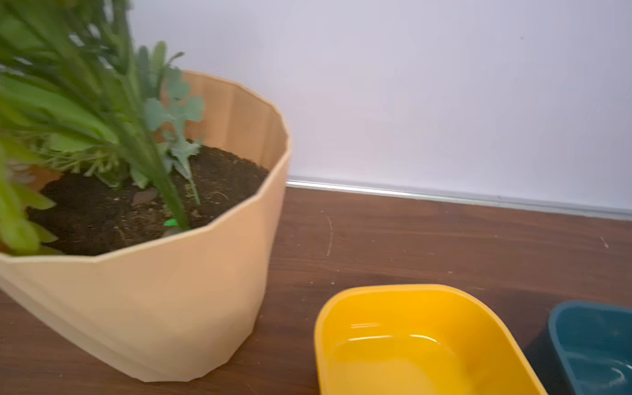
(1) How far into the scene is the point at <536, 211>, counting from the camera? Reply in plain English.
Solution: The depth is 0.514 metres.
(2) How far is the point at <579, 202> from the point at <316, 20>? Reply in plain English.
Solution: Just about 0.515 metres.
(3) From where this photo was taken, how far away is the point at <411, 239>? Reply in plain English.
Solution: Around 0.420 metres.
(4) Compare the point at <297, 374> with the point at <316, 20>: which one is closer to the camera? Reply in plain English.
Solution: Going with the point at <297, 374>.
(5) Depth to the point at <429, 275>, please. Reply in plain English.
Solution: 0.379 metres or so.
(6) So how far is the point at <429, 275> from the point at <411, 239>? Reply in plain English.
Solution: ~0.056 metres
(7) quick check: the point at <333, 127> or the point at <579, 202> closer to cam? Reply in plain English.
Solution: The point at <333, 127> is nearer the lens.
